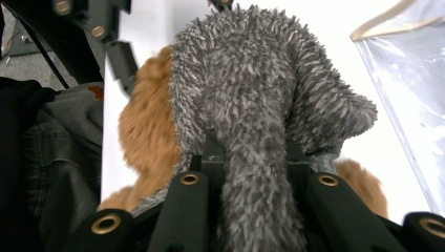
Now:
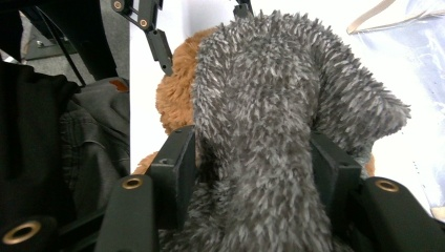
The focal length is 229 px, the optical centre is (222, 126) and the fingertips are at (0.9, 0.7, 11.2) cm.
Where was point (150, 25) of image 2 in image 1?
[108, 34]
